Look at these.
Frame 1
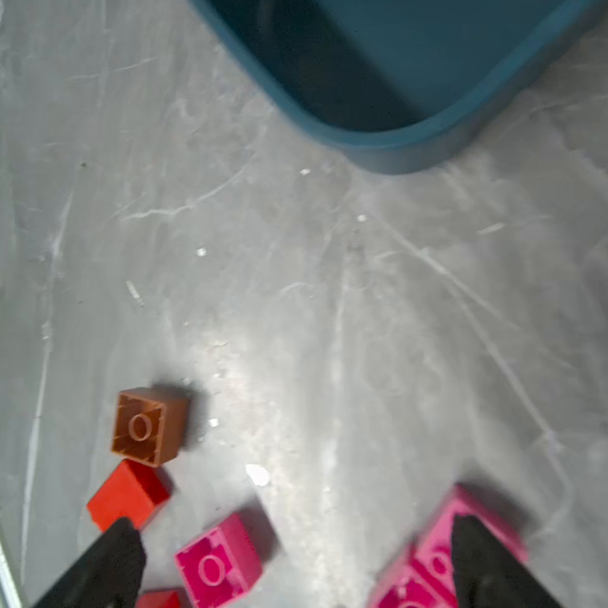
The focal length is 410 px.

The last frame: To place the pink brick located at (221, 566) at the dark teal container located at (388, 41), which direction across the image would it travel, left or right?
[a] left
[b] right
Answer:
[b] right
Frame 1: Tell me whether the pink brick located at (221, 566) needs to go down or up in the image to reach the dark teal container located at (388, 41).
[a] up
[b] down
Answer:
[a] up
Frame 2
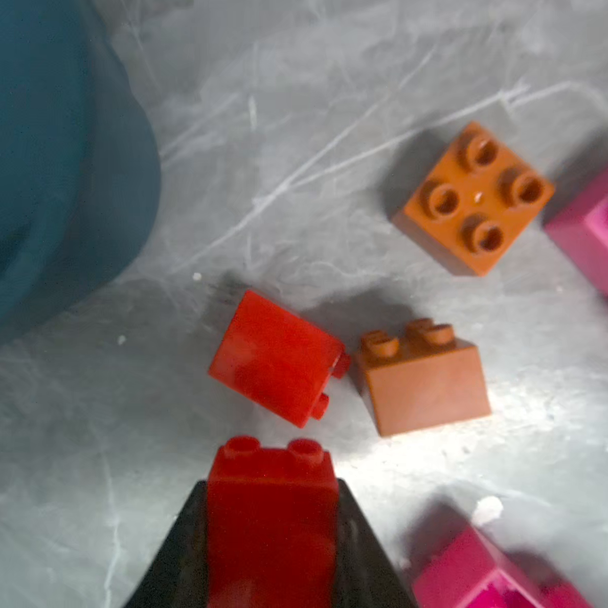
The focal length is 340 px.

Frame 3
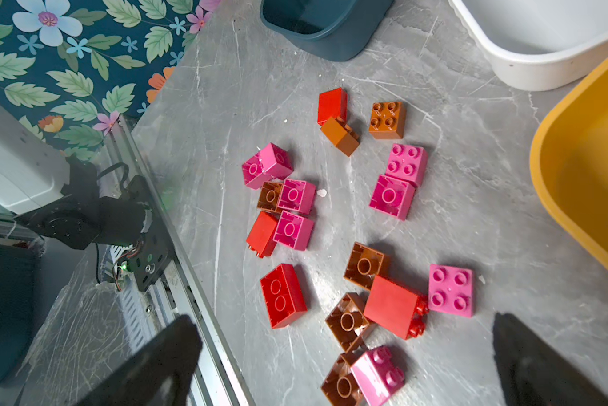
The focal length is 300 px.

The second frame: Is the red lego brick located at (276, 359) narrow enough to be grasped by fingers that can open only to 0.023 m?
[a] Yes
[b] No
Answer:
[b] No
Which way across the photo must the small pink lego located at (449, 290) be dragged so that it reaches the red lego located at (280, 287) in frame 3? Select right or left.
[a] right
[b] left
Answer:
[b] left
